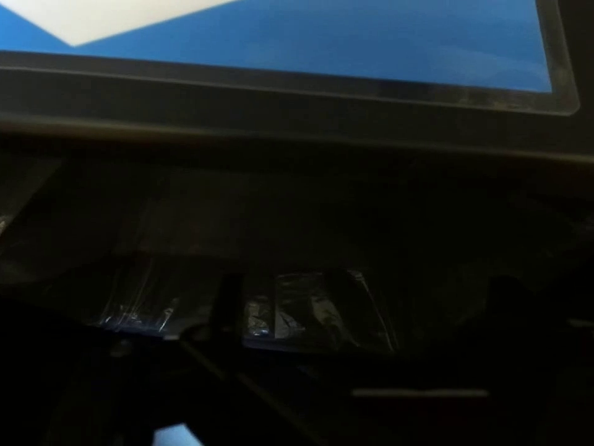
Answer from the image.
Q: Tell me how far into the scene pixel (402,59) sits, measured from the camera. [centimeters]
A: 14.1 cm
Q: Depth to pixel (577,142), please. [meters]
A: 0.131 m
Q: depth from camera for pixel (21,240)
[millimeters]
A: 327 mm
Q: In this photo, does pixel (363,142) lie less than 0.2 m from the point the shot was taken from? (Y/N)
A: Y
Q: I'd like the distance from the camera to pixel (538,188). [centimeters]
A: 13.9 cm
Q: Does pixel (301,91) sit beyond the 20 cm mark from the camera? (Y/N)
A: N
